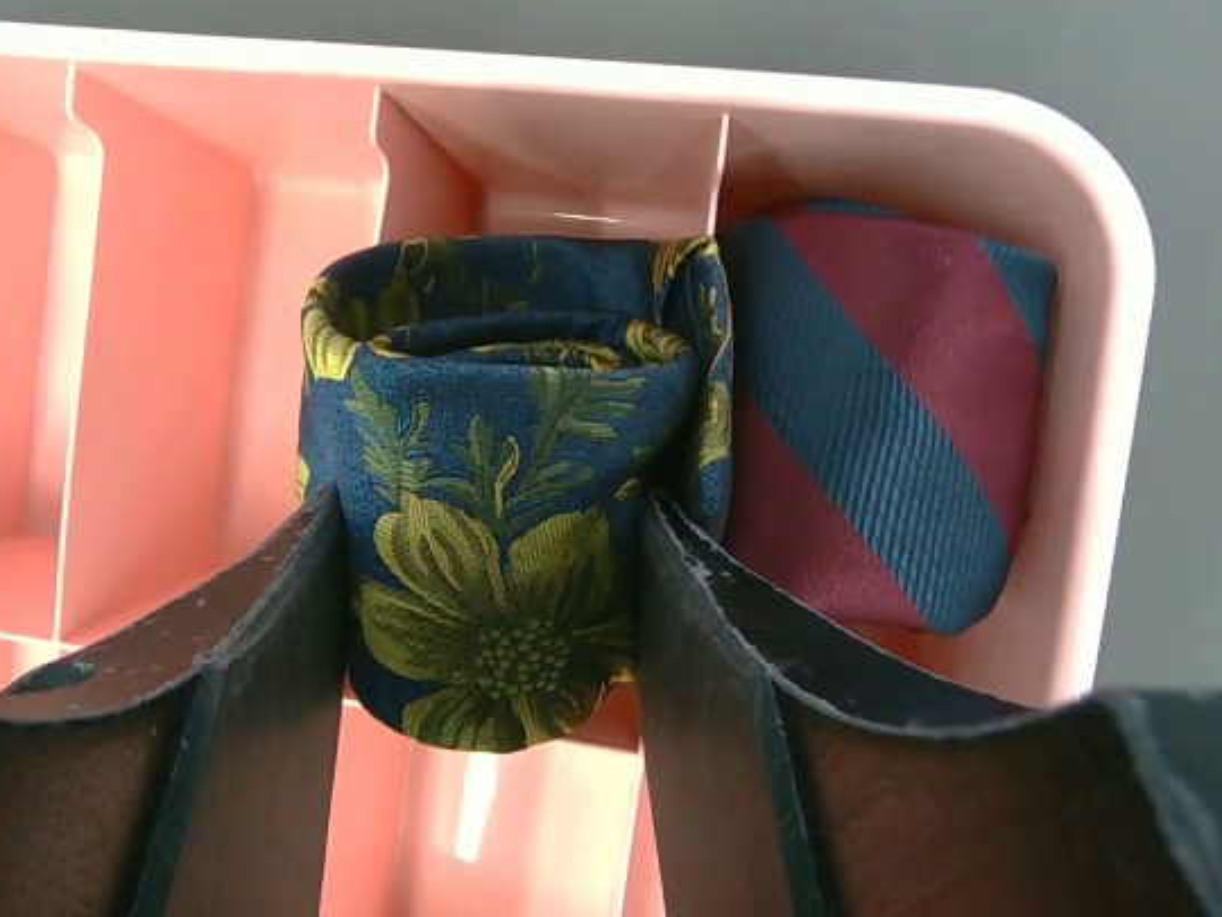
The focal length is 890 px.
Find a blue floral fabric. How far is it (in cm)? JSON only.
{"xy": [501, 386], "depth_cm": 11.2}
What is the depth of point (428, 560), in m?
0.117
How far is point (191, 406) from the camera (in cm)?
22.1
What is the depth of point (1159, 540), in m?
0.204
